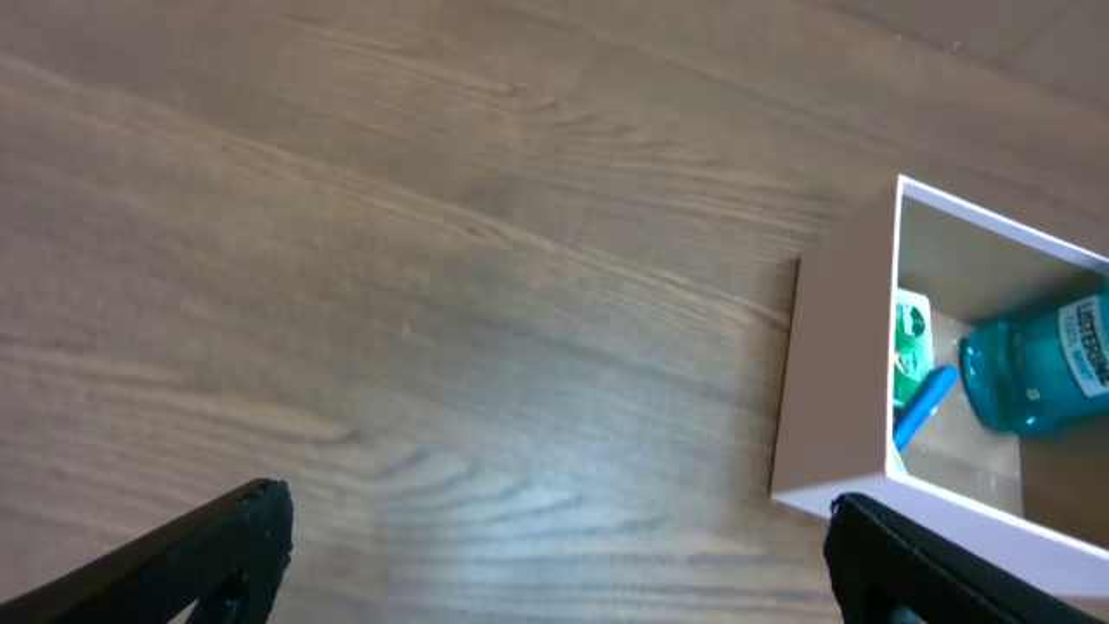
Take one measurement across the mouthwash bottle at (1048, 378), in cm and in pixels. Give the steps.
Physical span ≈ 7.2 cm
Edges: (1031, 320), (1062, 426)
Span in the image = √((1062 − 1031)² + (426 − 320)²) = 110 px
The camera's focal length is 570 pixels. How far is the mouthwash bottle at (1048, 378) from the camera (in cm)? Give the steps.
Distance = focal length × physical span ÷ span in the image = 570 × 7.2 ÷ 110 = 37.3 cm
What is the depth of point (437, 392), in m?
0.330
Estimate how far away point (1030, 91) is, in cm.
57.8
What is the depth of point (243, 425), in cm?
30.1
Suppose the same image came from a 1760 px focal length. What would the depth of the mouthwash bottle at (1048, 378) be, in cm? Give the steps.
Distance = focal length × physical span ÷ span in the image = 1760 × 7.2 ÷ 110 = 115.2 cm
